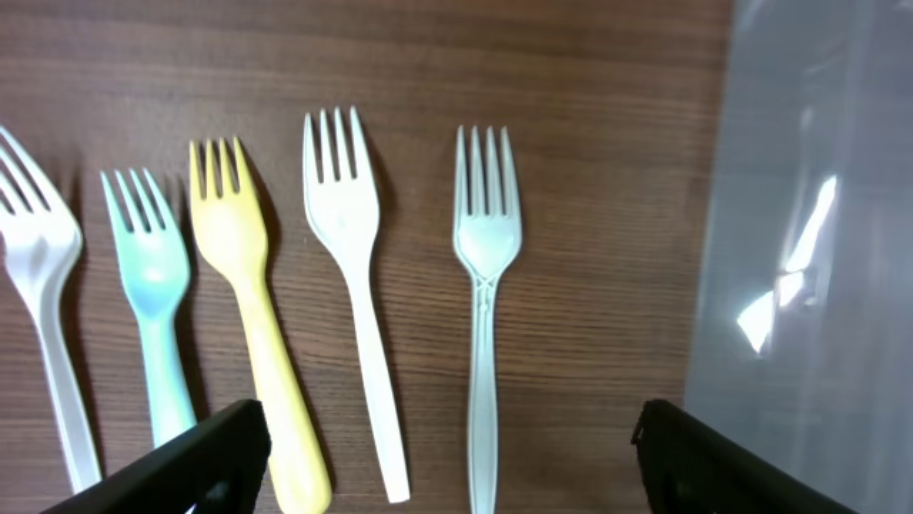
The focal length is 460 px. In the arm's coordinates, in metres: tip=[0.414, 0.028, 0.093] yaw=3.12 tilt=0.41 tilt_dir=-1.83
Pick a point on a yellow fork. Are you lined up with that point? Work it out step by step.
Yellow fork: at (230, 230)
Where the gripper would land: (429, 322)
Error right in the image ≈ -0.078 m
Error up in the image ≈ 0.038 m
Image right, in the arm's axes = (cos(yaw), sin(yaw)) = (cos(3.12), sin(3.12)) = (-1.000, 0.022)
Image up, in the arm's axes = (-sin(yaw), cos(yaw)) = (-0.022, -1.000)
Move = error right × image right + error up × image up = -0.078 × (-1.000, 0.022) + 0.038 × (-0.022, -1.000) = (0.077, -0.040) m
Goal = tip + move = (0.414, 0.028) + (0.077, -0.040) = (0.491, -0.012) m
Length of the move = √(0.077² + (-0.040)²) = 0.087 m
Lined up (within 0.02 m)? 0.087 ≥ 0.02, so no
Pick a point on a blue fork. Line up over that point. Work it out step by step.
Blue fork: at (153, 263)
Where the gripper would land: (429, 322)
Error right in the image ≈ -0.108 m
Error up in the image ≈ 0.026 m
Image right, in the arm's axes = (cos(yaw), sin(yaw)) = (cos(3.12), sin(3.12)) = (-1.000, 0.022)
Image up, in the arm's axes = (-sin(yaw), cos(yaw)) = (-0.022, -1.000)
Move = error right × image right + error up × image up = -0.108 × (-1.000, 0.022) + 0.026 × (-0.022, -1.000) = (0.107, -0.028) m
Goal = tip + move = (0.414, 0.028) + (0.107, -0.028) = (0.521, 0.000) m
Length of the move = √(0.107² + (-0.028)²) = 0.111 m
Lined up before moving (within 0.02 m)? 0.111 ≥ 0.02, so no
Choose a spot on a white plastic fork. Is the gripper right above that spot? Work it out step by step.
White plastic fork: at (39, 227)
Where the gripper would land: (429, 322)
Error right in the image ≈ -0.150 m
Error up in the image ≈ 0.039 m
Image right, in the arm's axes = (cos(yaw), sin(yaw)) = (cos(3.12), sin(3.12)) = (-1.000, 0.022)
Image up, in the arm's axes = (-sin(yaw), cos(yaw)) = (-0.022, -1.000)
Move = error right × image right + error up × image up = -0.150 × (-1.000, 0.022) + 0.039 × (-0.022, -1.000) = (0.149, -0.042) m
Goal = tip + move = (0.414, 0.028) + (0.149, -0.042) = (0.563, -0.014) m
Length of the move = √(0.149² + (-0.042)²) = 0.155 m
Lined up (within 0.02 m)? 0.155 ≥ 0.02, so no
